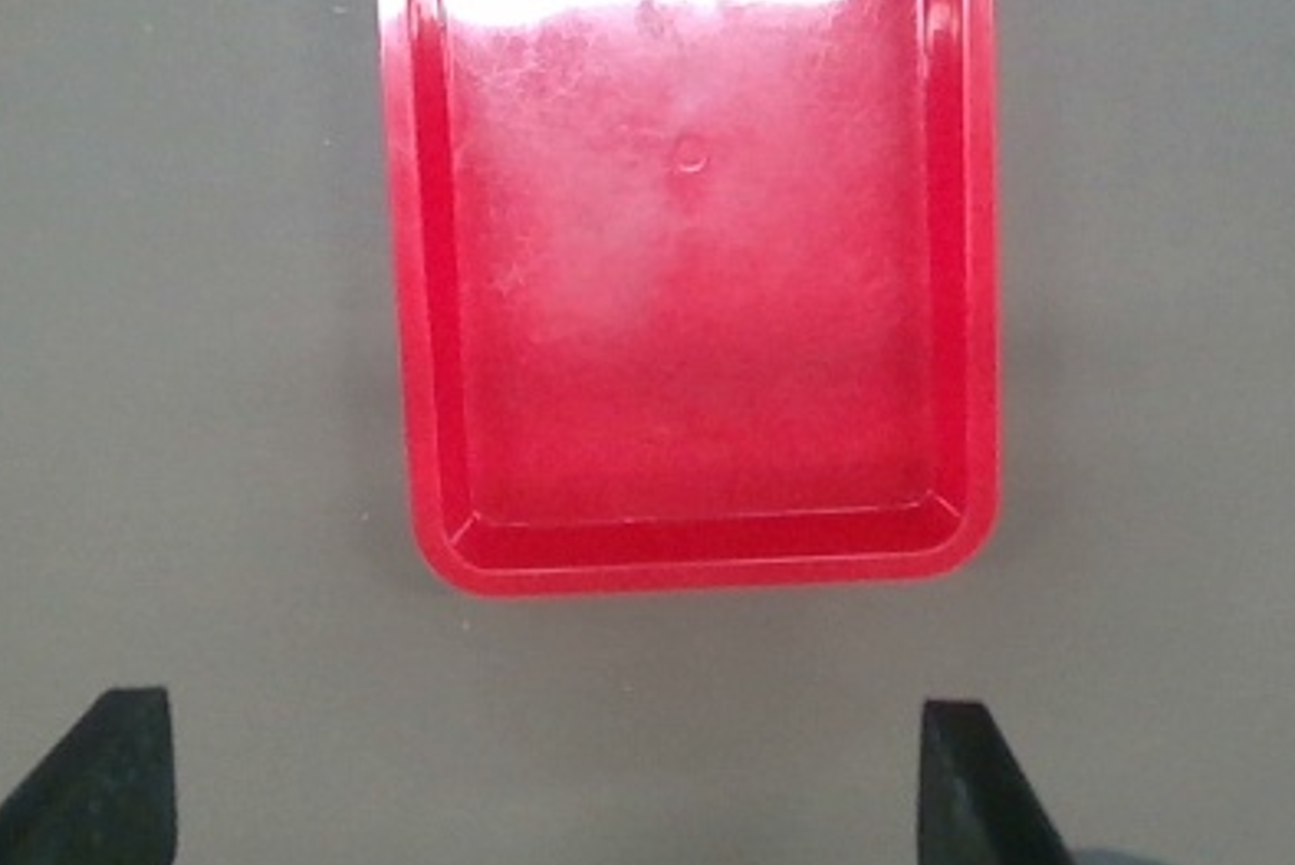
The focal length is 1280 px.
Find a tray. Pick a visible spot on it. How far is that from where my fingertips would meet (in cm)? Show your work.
Where the fingertips would meet: pixel (558, 725), depth ≈ 16.4 cm
Tray: pixel (688, 60), depth ≈ 57.3 cm
Ahead = object depth - fingertip depth = 57.3 - 16.4 = 40.9 cm
Right of the fingertips ≈ 3.1 cm
Down from the fingertips ≈ -15.0 cm
Distance = √(ahead² + right² + down²) = √(40.9² + 3.1² + (-15.0)²) = 43.7 cm
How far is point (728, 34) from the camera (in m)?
0.571
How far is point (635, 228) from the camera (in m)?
0.582
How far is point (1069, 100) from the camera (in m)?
0.576
